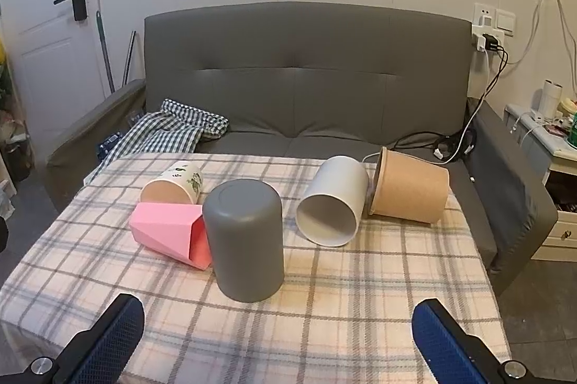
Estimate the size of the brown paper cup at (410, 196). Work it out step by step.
True size ≈ 7.4 cm
Edge pixels: (405, 220), (419, 159)
Size in pixels = √((419 - 405)² + (220 - 159)²) = 63 px
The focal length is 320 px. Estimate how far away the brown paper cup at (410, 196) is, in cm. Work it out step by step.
Distance from the camera = focal length · true size / size in pixels = 320 · 7.4 / 63 = 37.6 cm
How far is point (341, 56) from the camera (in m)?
0.916
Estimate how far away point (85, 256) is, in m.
0.345
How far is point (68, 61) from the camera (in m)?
1.238
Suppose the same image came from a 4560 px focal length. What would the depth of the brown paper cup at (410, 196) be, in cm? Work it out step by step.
Distance from the camera = focal length · true size / size in pixels = 4560 · 7.4 / 63 = 535.6 cm
